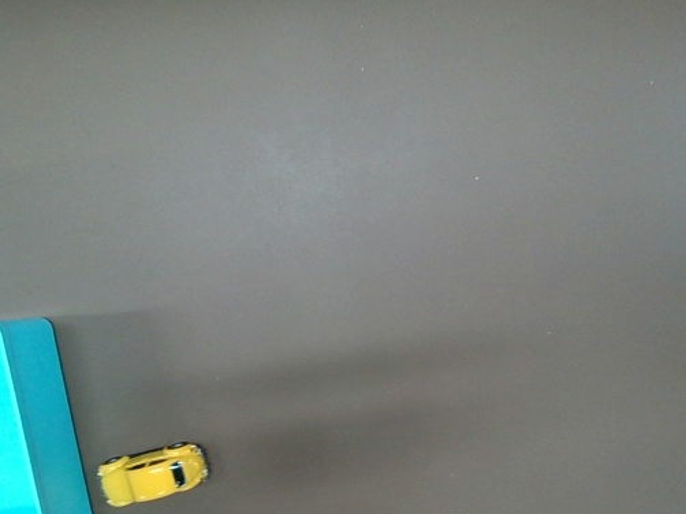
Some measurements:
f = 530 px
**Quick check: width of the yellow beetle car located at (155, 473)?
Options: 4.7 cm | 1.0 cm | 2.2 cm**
4.7 cm

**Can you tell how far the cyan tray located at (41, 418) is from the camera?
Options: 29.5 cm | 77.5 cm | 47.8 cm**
47.8 cm

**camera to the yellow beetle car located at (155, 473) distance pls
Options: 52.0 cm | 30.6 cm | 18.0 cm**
52.0 cm

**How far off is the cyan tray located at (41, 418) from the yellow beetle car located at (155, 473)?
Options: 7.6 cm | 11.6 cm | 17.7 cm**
11.6 cm

